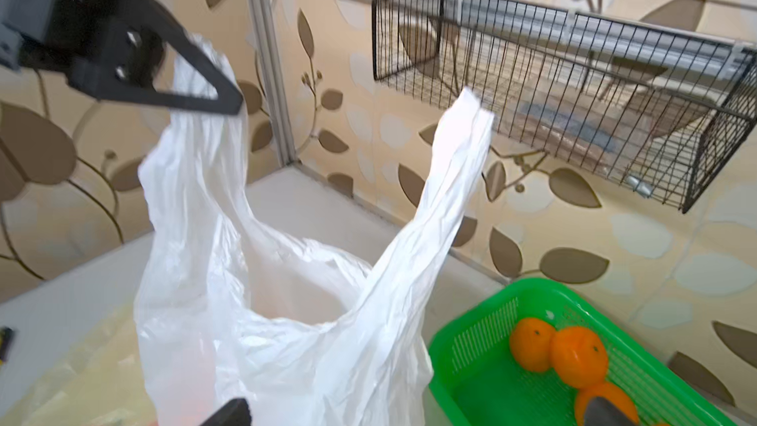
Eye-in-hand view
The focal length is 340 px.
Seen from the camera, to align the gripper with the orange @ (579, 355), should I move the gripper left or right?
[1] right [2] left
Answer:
1
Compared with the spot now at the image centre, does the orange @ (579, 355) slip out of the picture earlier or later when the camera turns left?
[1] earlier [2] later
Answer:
1
